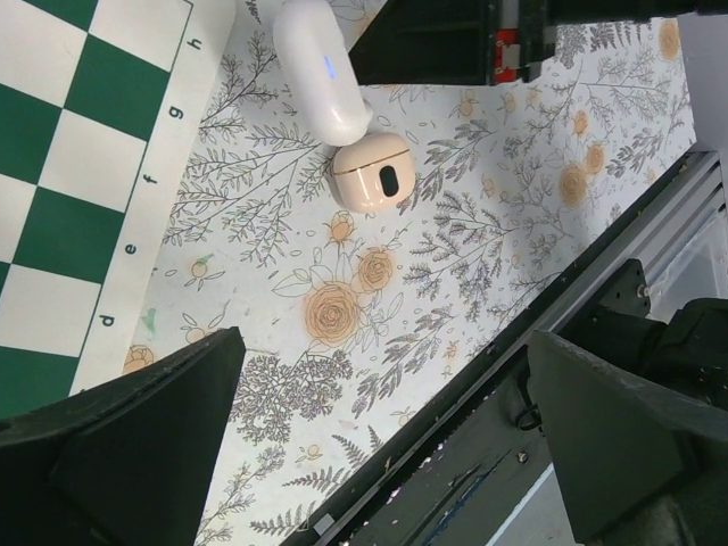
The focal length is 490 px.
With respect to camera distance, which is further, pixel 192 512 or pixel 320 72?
pixel 320 72

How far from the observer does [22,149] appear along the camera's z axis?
224 mm

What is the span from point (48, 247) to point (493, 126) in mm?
301

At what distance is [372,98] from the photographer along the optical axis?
31.5cm

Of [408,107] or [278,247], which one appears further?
[408,107]

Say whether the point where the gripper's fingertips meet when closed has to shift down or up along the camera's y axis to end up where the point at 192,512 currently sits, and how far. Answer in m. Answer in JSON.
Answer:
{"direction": "down", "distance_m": 0.036}

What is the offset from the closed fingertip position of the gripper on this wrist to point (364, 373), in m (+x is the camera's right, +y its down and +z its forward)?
(-0.005, 0.049, 0.187)

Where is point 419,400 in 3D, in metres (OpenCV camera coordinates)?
(0.042, 0.096, 0.365)

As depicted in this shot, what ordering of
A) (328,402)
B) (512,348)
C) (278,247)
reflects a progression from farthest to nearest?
(512,348) > (328,402) > (278,247)

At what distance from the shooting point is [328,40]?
0.216 m

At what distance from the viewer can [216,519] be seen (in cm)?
29.1

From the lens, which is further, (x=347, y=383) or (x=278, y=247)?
(x=347, y=383)

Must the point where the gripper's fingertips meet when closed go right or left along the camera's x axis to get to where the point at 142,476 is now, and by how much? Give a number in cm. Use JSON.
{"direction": "left", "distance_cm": 4.7}

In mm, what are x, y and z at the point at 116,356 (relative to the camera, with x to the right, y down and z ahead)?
(-125, 42, 253)

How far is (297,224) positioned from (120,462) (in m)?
0.222

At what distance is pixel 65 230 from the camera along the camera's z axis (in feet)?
0.773

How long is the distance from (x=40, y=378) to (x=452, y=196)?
0.893ft

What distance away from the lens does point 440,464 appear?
0.383m

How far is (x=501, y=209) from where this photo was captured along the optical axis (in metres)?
0.388

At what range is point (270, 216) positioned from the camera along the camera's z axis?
0.289m

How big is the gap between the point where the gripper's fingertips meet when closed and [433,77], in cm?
13.5

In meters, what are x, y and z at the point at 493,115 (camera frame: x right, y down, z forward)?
(0.100, -0.121, 0.372)

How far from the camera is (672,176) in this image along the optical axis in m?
0.531

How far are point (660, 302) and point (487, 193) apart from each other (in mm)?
304

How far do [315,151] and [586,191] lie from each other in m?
0.278

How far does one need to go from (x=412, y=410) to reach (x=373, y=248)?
127mm

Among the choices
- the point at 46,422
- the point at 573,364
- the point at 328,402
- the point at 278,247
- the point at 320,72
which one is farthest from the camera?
the point at 328,402
